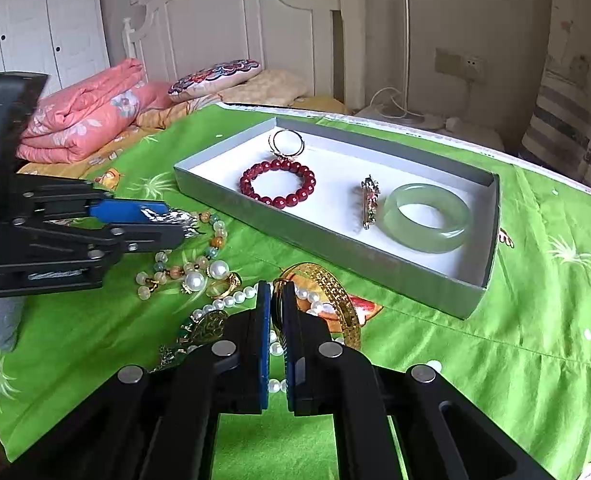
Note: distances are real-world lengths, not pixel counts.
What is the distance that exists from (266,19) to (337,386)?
1290 millimetres

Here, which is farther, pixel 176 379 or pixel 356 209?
pixel 356 209

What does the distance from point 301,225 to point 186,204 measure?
13.4 cm

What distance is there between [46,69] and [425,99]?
7.578 ft

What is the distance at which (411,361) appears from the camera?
15.0 cm

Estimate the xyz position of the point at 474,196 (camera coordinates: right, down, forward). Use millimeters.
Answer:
(186, -41, 264)

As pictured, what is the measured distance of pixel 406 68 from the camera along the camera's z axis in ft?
2.707

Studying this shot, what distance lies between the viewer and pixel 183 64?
129.8 centimetres

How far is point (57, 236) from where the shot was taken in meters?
0.118

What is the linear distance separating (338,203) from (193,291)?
14.7 cm

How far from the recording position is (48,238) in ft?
0.372

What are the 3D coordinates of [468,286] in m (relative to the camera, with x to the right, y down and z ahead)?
(0.100, 0.028, 0.149)

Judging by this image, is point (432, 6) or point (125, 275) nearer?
point (125, 275)

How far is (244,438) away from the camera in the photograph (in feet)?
0.399

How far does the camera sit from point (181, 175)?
0.268 meters

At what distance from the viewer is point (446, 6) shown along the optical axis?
2.135ft

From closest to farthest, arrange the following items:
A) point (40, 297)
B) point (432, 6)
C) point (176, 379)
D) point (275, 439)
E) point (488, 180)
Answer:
point (176, 379), point (275, 439), point (40, 297), point (488, 180), point (432, 6)

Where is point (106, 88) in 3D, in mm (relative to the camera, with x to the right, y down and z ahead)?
(-742, -592, 879)

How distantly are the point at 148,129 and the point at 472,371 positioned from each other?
3.846ft

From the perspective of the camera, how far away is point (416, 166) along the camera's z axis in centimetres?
29.6

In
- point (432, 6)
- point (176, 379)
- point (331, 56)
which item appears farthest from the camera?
point (331, 56)

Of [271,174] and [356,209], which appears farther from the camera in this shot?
[271,174]

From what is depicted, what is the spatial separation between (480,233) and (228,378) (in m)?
0.233
